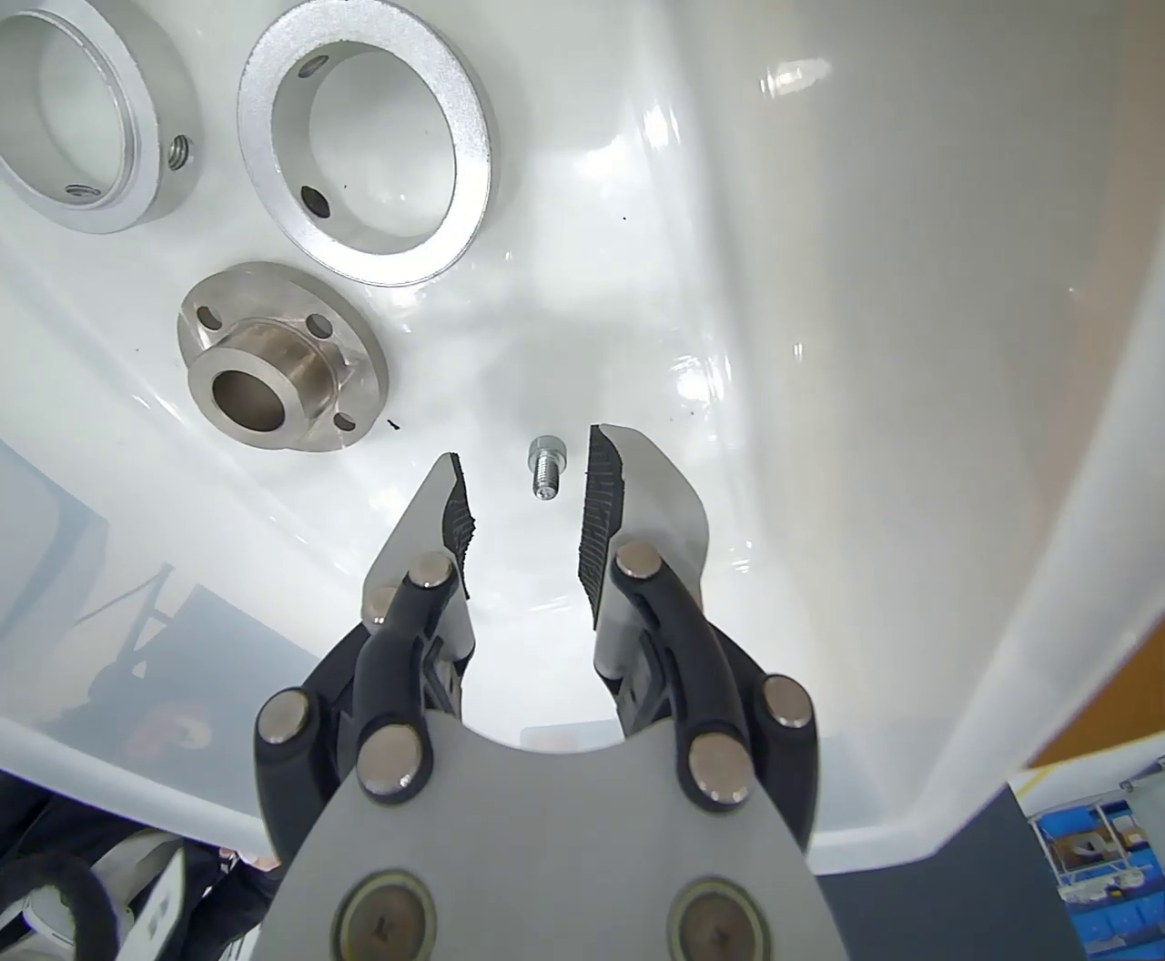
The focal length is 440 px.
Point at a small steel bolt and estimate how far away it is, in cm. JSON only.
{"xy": [546, 467], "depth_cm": 13.8}
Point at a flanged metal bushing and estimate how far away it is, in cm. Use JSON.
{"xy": [281, 365], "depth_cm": 10.4}
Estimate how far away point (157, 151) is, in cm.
8.3
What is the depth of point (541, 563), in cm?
18.8
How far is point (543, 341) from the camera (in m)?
0.121
